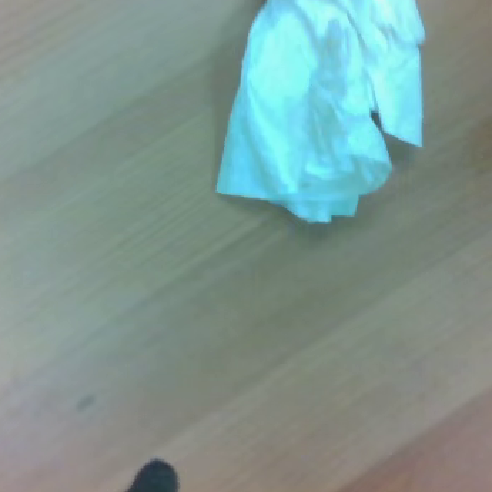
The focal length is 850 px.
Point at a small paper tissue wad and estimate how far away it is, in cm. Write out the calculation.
Pixel: (338, 33)
Opposite edges: (248, 45), (419, 71)
Size in the image = √((419 - 248)² + (71 - 45)²) = 173 px
Physical size ≈ 6.0 cm
Depth = focal length · physical size / size in the image = 850 · 6.0 / 173 = 29.5 cm
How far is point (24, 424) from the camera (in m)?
0.29
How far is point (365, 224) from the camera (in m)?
0.31
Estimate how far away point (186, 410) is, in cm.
29.7
